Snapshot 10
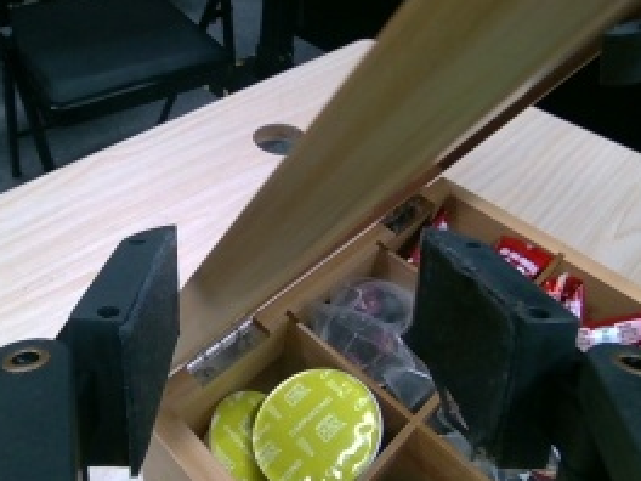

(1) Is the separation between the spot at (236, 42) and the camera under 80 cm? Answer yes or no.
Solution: No
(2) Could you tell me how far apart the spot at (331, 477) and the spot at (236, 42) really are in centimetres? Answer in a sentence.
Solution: The 3D distance between the spot at (331, 477) and the spot at (236, 42) comes to 193.1 cm.
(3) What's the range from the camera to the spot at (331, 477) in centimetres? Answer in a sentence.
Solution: Seen from the camera, the spot at (331, 477) lies at a depth of 19.7 cm.
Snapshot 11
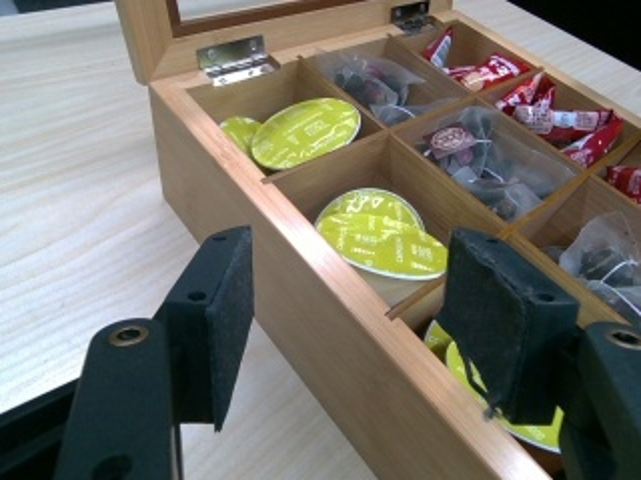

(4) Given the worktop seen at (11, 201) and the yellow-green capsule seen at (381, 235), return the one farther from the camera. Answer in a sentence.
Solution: Depth comparison of the worktop seen at (11, 201) and the yellow-green capsule seen at (381, 235): the farther is the worktop.
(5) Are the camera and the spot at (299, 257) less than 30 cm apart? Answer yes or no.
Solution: Yes
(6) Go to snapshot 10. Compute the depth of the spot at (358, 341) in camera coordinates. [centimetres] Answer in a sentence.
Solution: The scene depth at the spot at (358, 341) is 24.3 cm.
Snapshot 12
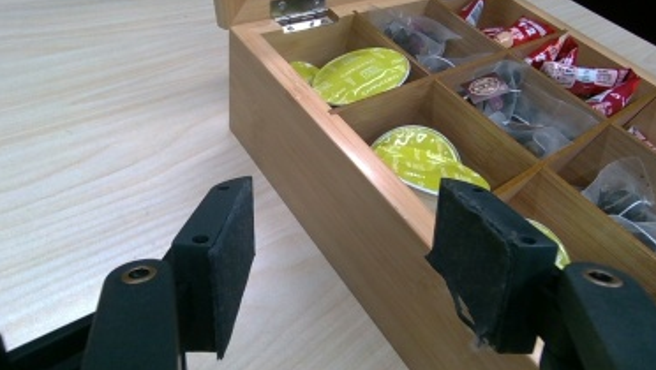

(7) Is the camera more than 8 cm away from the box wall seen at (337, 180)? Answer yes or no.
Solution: Yes
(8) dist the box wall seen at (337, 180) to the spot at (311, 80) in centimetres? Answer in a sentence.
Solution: The actual distance between the box wall seen at (337, 180) and the spot at (311, 80) is close to 8.6 cm.
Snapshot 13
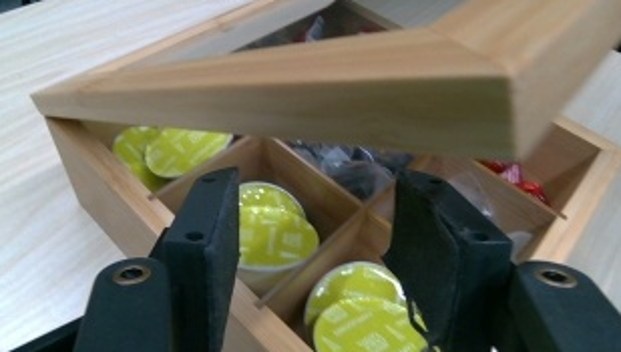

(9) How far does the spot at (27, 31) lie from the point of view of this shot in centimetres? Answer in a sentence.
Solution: The spot at (27, 31) has a depth from the camera of 37.8 cm.
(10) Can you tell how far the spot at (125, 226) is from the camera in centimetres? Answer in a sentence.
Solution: The distance from the camera to the spot at (125, 226) is 21.4 cm.
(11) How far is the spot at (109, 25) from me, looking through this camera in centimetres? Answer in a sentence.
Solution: The distance between the camera and the spot at (109, 25) comes out to 40.0 cm.
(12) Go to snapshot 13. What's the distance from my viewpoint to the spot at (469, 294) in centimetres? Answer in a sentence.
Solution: The distance between the lens and the spot at (469, 294) is 7.2 cm.
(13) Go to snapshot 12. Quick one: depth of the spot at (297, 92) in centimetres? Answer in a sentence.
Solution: The spot at (297, 92) appears at a camera distance of 17.7 cm.
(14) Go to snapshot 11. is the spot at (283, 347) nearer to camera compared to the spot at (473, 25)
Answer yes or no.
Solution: Yes
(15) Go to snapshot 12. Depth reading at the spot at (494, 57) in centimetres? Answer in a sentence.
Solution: Looking through the camera, the spot at (494, 57) is about 23.2 cm away.
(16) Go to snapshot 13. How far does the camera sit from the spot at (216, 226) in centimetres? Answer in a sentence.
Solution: The distance between the camera and the spot at (216, 226) comes out to 8.1 cm.
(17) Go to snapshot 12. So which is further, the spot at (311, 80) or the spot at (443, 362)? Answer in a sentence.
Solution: Between the spot at (311, 80) and the spot at (443, 362), the one lying at greater depth is the spot at (311, 80).
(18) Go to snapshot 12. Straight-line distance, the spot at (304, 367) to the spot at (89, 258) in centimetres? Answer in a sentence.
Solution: The actual distance between the spot at (304, 367) and the spot at (89, 258) is close to 11.8 cm.
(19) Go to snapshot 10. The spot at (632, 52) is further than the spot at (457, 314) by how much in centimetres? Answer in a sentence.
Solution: Relative to the spot at (457, 314), the spot at (632, 52) is further back by 12.4 cm.
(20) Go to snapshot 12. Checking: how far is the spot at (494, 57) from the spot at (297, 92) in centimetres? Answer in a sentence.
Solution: The direct distance between the spot at (494, 57) and the spot at (297, 92) works out to 13.1 cm.
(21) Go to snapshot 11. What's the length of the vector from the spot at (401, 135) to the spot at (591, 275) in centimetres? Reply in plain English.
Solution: Straight-line distance, the spot at (401, 135) to the spot at (591, 275): 10.7 cm.
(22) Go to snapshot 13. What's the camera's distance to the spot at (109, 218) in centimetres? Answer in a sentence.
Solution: The camera sees the spot at (109, 218) at a depth of 22.8 cm.
